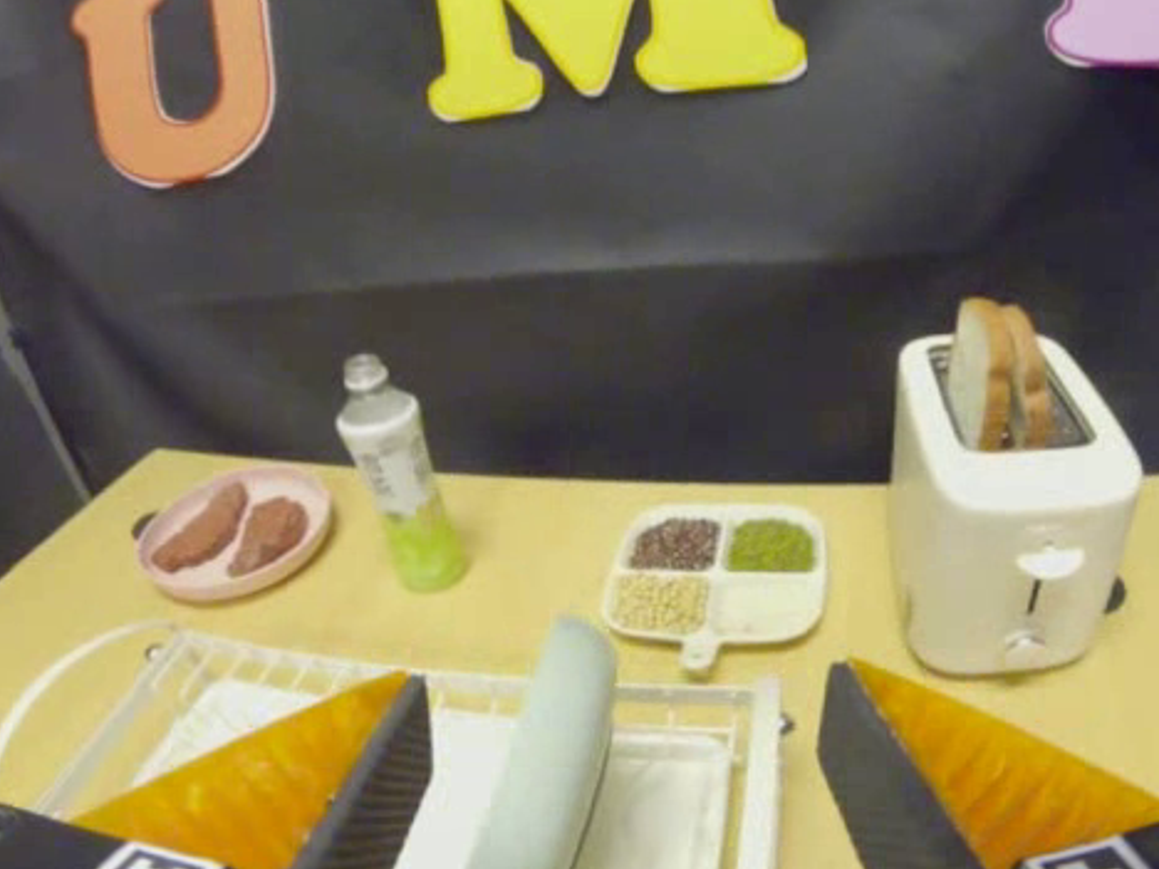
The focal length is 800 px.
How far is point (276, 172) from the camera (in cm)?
74.8
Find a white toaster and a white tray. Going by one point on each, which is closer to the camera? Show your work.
White toaster: pixel (1011, 506), depth ≈ 39.1 cm
White tray: pixel (719, 573), depth ≈ 59.0 cm
Compare the depths: 39.1 < 59.0
Closer to the camera: white toaster
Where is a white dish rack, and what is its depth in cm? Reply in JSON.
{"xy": [610, 847], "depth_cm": 35.4}
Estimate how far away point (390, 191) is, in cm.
74.4
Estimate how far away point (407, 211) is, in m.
0.75
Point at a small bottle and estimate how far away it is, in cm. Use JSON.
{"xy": [399, 476], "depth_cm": 57.2}
